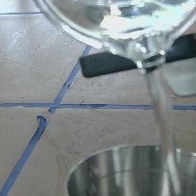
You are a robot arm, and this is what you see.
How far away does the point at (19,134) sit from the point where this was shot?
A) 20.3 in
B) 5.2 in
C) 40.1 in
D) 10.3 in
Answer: A)
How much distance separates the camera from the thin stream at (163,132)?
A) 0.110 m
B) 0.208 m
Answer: B)
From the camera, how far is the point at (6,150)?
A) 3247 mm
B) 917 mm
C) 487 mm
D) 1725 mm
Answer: C)
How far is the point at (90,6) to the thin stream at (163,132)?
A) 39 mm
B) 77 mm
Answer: B)
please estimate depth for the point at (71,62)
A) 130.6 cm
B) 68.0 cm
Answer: B)
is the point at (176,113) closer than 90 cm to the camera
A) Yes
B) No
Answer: A)
